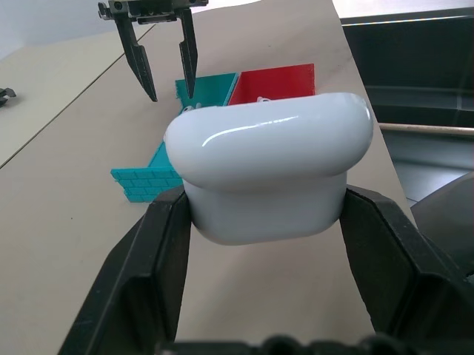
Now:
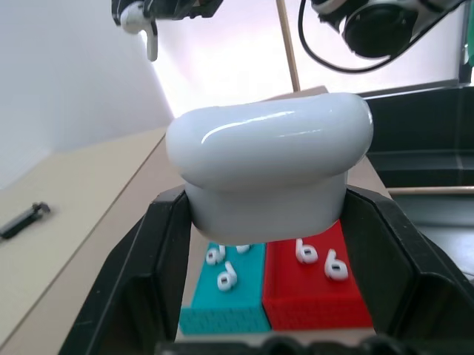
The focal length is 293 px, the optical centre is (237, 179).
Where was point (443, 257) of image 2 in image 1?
on the gripper
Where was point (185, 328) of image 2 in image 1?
[129, 192]
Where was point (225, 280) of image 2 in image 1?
hidden
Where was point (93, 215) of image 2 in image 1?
[60, 102]
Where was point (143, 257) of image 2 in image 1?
on the gripper
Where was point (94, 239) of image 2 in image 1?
[57, 122]
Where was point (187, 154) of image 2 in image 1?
moved
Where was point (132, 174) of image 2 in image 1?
[106, 67]
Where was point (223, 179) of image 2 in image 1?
moved
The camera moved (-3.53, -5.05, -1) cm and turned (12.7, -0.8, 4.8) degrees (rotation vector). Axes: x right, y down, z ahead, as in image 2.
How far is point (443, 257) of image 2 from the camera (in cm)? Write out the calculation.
Same point in image 1: it moves with the camera, so can't triangulate
Depth by eye ~ 6.2 cm
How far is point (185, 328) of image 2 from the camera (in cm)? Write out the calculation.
Same point in image 1: (129, 192)
Lens distortion: small
Without the rotation = (129, 192) rotated by (-12.7, 0.8, -4.8) degrees = (134, 268)
Disparity in y = 268 - 328 = -60 px
Pixels from centre = 268 - 179 = 89 px
Depth = (focal length * move down - pixels from centre * move ahead) / disparity = (293 * (-5.05) - 89 * (-1)) / (-60) = (-1479.65 - (-89)) / (-60) = -1390.65 / (-60) = 23.2 cm
